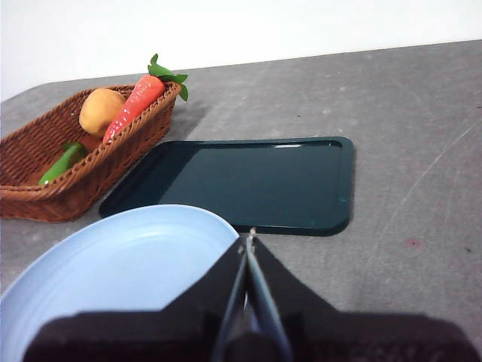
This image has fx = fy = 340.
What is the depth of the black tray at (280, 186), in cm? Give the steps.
Real size ≈ 26.6 cm
Edges: (118, 186), (352, 186)
Apparent size = 352 - 118 = 234 px
Depth = focal length × real size / apparent size = 340 × 26.6 / 234 = 38.6 cm
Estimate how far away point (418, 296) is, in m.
0.23
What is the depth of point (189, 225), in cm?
30.6
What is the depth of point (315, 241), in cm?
28.8
